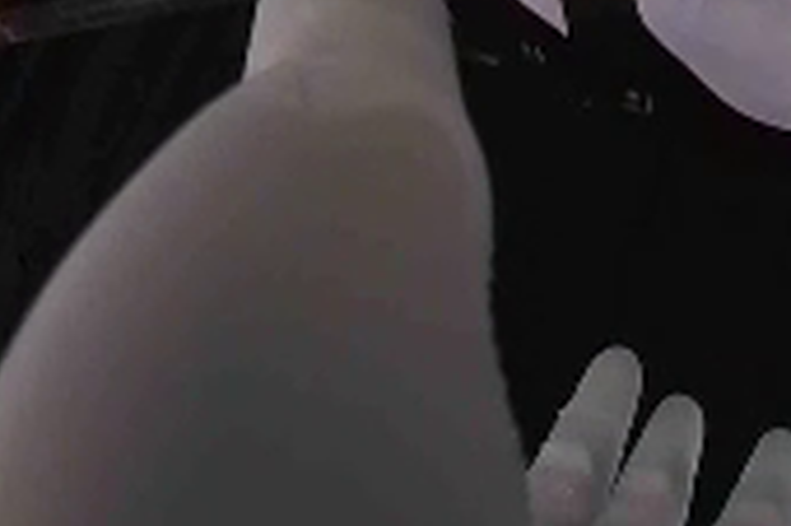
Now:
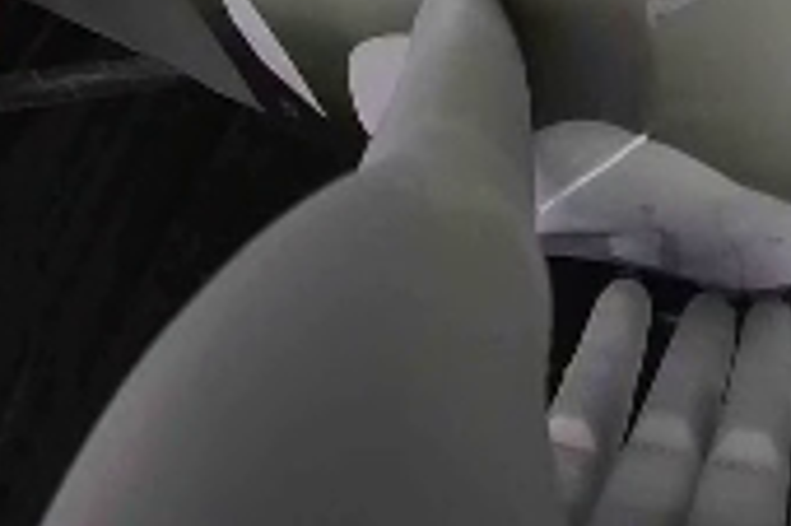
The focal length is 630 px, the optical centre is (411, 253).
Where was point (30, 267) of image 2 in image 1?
[79, 216]
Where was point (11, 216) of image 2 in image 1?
[56, 166]
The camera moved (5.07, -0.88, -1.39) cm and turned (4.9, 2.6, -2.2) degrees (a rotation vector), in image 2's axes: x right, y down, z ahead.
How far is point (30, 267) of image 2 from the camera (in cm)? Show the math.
Match in image 1: (79, 216)
Lens distortion: too large to triangulate
Estimated depth ≈ 94.7 cm
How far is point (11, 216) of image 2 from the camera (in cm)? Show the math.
Match in image 1: (56, 166)
Lens distortion: too large to triangulate
Estimated depth ≈ 101.5 cm
